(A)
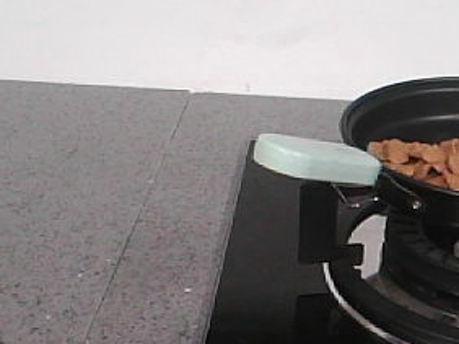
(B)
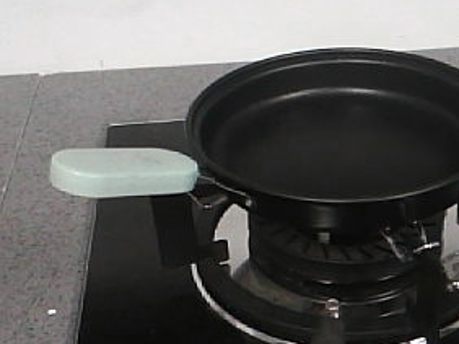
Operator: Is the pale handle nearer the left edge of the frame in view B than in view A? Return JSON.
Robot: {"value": "yes"}
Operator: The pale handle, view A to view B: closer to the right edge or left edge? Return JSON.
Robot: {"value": "left edge"}
